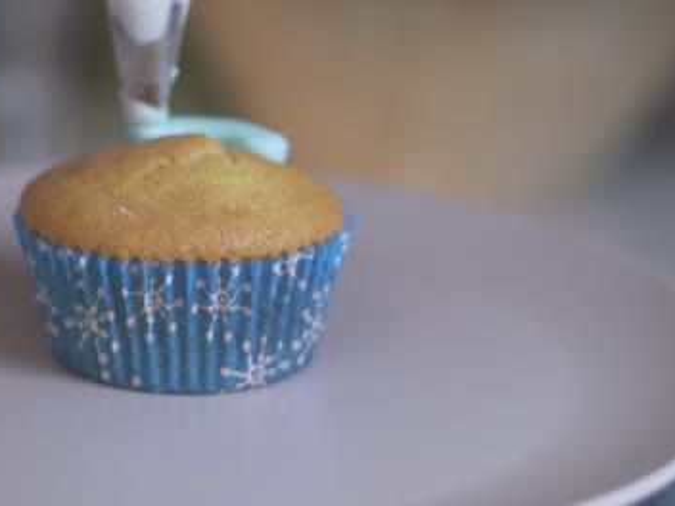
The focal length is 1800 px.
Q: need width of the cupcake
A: 6.6 cm
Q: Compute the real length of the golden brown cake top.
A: 6.7 cm
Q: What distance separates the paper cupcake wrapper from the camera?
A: 37.6 cm
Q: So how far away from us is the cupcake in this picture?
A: 36.8 cm
